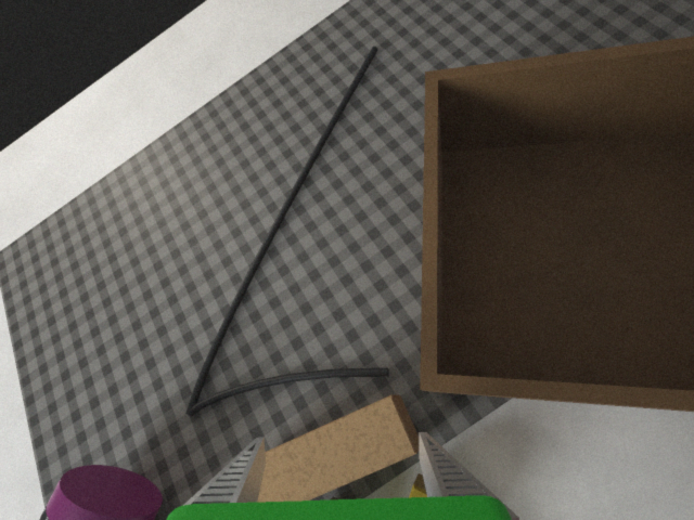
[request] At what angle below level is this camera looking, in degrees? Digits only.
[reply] 66
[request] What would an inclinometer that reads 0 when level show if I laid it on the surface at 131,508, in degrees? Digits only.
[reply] 90
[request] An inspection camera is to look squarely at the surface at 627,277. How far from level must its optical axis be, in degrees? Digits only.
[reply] 90
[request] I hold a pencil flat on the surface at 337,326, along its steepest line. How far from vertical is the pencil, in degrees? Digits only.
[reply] 90
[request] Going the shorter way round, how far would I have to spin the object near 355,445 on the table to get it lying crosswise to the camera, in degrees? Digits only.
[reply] 23
